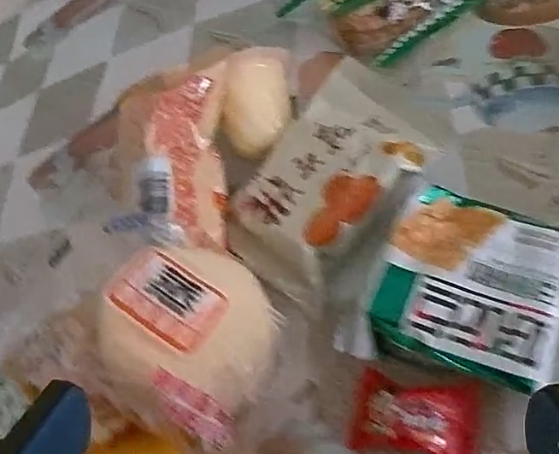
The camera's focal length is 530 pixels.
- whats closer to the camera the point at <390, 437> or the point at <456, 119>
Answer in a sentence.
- The point at <390, 437> is nearer the lens.
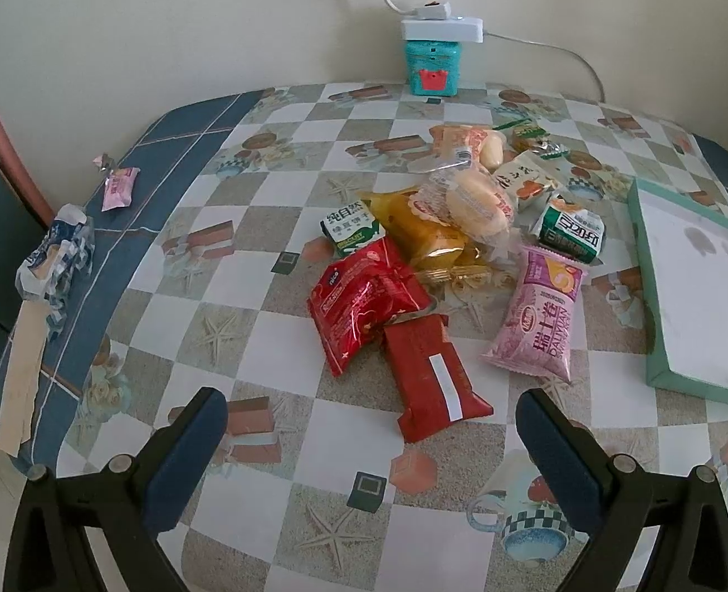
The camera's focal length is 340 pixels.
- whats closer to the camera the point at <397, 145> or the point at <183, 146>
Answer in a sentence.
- The point at <397, 145> is nearer the lens.
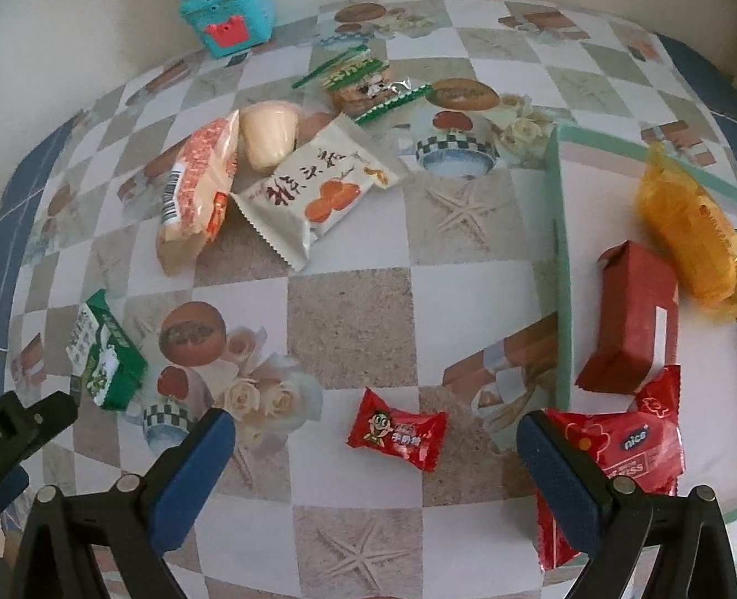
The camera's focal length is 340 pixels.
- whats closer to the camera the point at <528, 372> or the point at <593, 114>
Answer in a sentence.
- The point at <528, 372> is nearer the lens.
